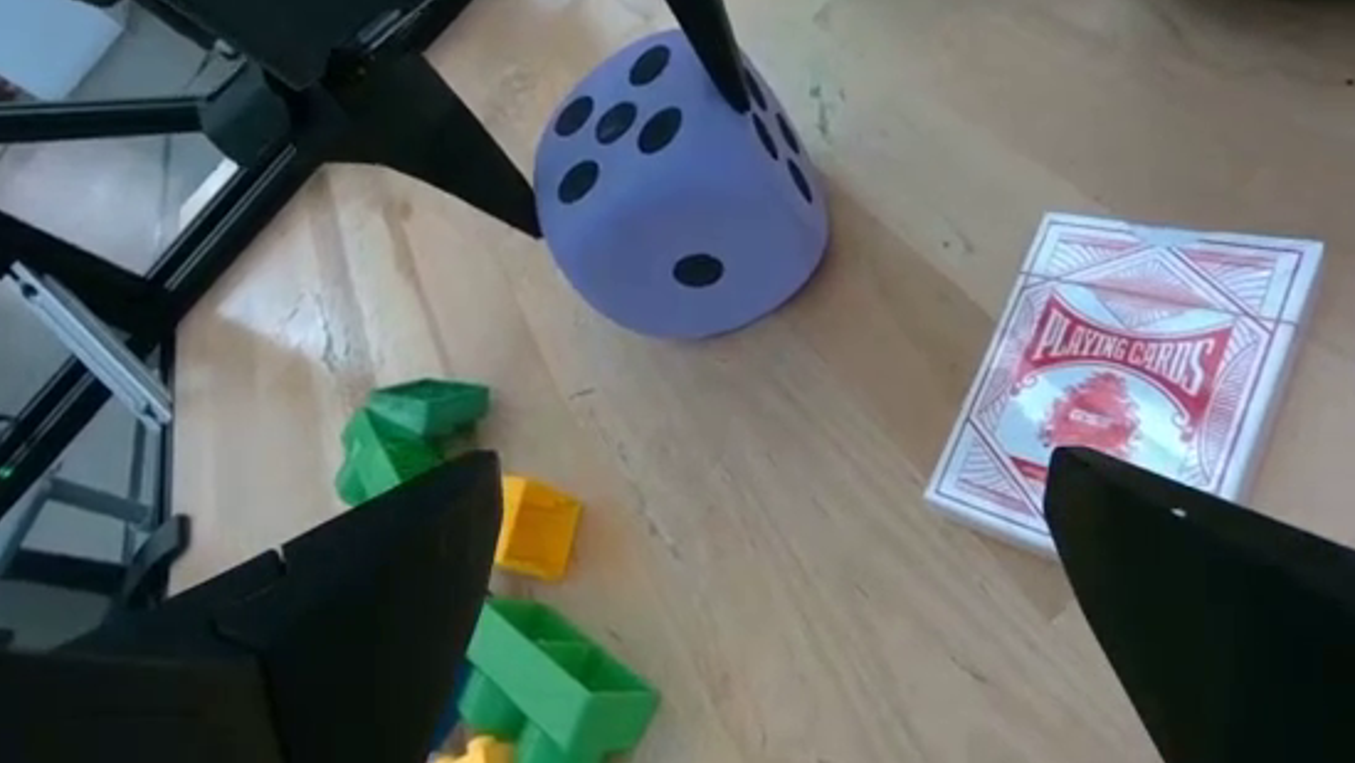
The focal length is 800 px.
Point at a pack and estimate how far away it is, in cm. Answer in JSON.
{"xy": [1129, 379], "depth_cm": 19.6}
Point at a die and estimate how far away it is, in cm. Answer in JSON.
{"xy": [684, 186], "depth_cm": 24.2}
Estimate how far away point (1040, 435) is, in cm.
20.2
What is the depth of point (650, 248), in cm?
25.7
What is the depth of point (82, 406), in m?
0.64
